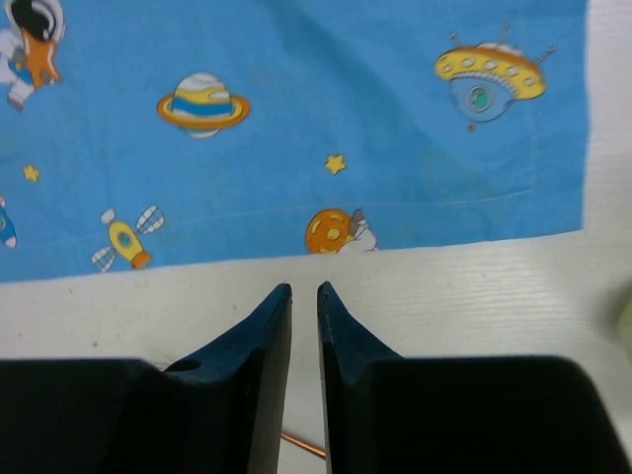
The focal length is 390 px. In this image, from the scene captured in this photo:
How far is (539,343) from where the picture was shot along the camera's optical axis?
248mm

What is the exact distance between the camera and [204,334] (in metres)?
0.288

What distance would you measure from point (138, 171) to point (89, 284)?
4.03 inches

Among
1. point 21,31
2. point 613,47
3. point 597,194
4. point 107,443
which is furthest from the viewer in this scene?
point 21,31

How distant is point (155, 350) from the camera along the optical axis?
0.300 metres

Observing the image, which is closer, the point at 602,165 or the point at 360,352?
the point at 360,352

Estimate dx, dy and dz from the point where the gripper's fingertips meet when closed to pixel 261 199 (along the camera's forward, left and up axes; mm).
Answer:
(99, 31, 45)

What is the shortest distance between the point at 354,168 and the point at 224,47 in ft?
0.334

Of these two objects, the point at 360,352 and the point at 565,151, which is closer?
the point at 360,352

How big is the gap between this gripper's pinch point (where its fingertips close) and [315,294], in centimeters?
11.5

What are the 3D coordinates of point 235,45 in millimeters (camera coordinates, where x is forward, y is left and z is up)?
(222, 47, 111)

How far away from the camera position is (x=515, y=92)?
206 millimetres

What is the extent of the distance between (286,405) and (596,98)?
0.913 feet

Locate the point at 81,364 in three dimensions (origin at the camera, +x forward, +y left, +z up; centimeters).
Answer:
(3.4, 2.1, -1.1)

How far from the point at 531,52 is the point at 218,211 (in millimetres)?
200

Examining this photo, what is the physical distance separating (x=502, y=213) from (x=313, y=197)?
11.2 centimetres

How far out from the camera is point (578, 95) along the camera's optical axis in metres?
0.202

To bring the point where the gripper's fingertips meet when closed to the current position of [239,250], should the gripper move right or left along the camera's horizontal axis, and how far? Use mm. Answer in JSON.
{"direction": "left", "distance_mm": 47}

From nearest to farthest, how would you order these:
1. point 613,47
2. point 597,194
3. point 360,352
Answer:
1. point 360,352
2. point 613,47
3. point 597,194

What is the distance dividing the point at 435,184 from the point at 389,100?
5.5 centimetres

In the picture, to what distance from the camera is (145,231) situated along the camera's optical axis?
269mm

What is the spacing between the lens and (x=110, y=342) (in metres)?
0.305

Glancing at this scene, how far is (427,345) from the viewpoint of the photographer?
261mm

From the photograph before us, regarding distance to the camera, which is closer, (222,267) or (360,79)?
(360,79)

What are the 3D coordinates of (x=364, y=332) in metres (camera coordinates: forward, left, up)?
(0.096, -0.012, -0.023)

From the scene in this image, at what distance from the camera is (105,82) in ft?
0.790

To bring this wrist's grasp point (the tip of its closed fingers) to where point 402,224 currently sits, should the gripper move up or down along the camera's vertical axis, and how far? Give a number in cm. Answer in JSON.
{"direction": "up", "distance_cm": 2.8}
